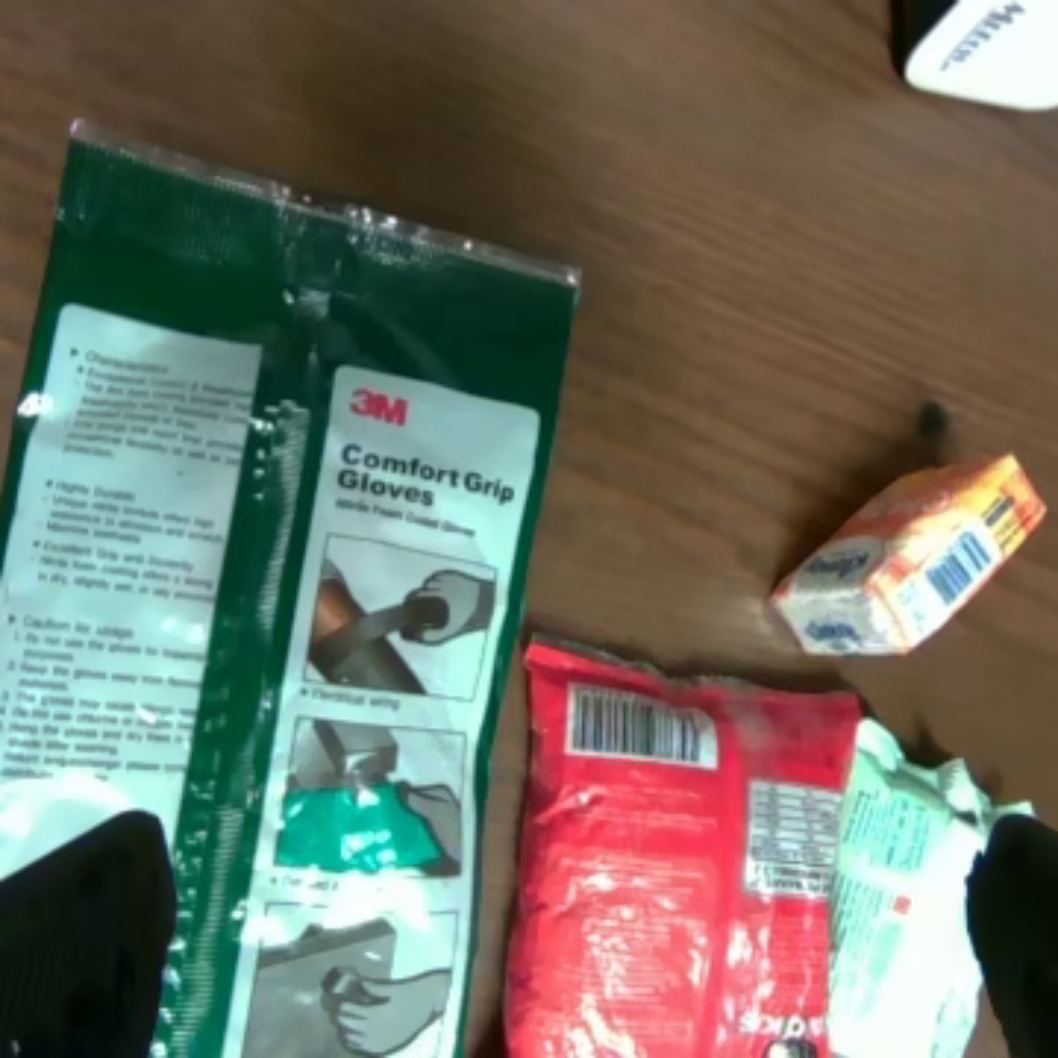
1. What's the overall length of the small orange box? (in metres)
About 0.086m
